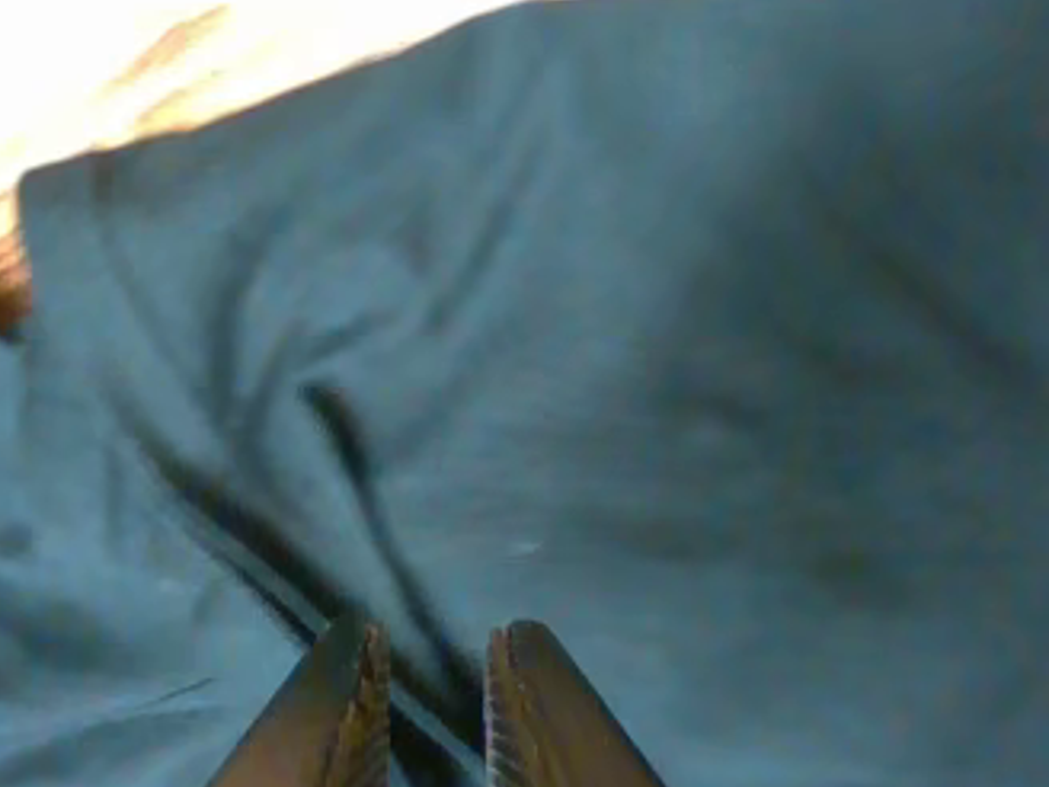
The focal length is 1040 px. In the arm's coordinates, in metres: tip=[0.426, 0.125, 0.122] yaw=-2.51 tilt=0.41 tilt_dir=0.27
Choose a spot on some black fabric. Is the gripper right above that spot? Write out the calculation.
Black fabric: pixel (622, 331)
Where the gripper would land: (679, 300)
Offset right in the image ≈ -0.011 m
Offset up in the image ≈ -0.008 m
Image right, in the arm's axes = (cos(yaw), sin(yaw)) = (cos(-2.51), sin(-2.51)) = (-0.807, -0.590)
Image up, in the arm's axes = (-sin(yaw), cos(yaw)) = (0.590, -0.807)
Move = offset right × image right + offset up × image up = -0.011 × (-0.807, -0.590) + (-0.008) × (0.590, -0.807) = (0.004, 0.013) m
Target = tip + move = (0.426, 0.125) + (0.004, 0.013) = (0.430, 0.138) m
Distance to move = √(0.004² + 0.013²) = 0.014 m
Lined up (within 0.02 m)? 0.014 < 0.02, so yes
